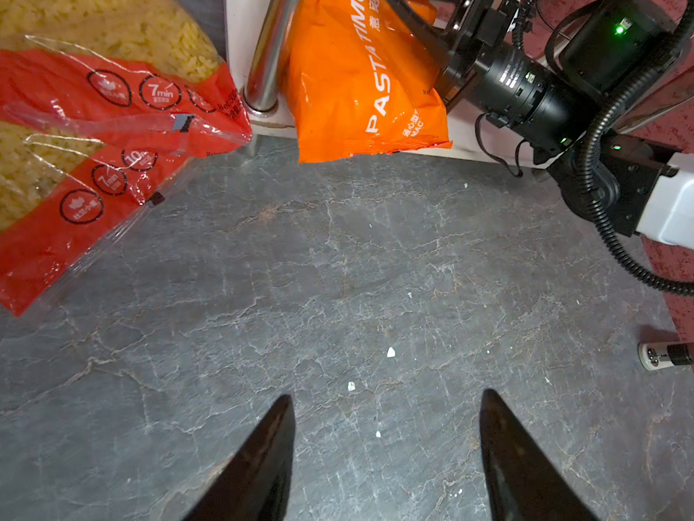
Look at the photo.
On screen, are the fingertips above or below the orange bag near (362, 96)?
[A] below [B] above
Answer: A
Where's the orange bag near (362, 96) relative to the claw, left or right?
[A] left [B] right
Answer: A
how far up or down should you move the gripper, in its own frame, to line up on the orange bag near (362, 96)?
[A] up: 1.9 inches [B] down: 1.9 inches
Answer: A
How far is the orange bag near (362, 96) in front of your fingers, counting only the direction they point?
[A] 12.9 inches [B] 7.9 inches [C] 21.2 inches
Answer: B
